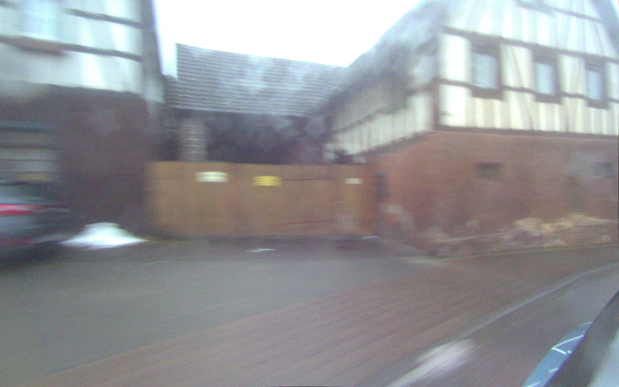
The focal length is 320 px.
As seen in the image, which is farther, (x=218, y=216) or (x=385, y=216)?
(x=385, y=216)

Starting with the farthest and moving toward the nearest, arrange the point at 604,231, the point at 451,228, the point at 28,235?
the point at 604,231, the point at 451,228, the point at 28,235

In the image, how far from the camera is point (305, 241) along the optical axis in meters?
8.63

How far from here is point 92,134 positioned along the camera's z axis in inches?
291

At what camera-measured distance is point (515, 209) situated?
7578 mm

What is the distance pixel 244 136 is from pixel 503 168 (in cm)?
1537

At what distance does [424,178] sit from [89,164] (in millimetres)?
7627

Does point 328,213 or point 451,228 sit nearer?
point 451,228

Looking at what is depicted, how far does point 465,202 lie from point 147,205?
7.38m

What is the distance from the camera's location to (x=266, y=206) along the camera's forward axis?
337 inches

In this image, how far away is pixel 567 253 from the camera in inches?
285

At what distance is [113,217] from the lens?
296 inches

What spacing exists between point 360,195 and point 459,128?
3227mm

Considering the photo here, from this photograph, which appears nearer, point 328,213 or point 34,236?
point 34,236

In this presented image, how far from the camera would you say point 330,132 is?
43.5 feet

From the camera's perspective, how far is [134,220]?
7.67 meters

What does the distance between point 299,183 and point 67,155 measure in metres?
5.47

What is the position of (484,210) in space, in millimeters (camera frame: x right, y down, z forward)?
(4055, 440, 7248)

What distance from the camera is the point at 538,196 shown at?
25.7 feet

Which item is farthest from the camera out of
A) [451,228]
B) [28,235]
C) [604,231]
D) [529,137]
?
[604,231]

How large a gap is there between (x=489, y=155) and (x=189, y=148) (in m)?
10.1

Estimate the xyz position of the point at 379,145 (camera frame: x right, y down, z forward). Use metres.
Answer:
(2.17, -1.24, 9.43)

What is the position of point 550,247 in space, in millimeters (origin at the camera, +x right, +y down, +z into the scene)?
(6056, 1370, 7892)
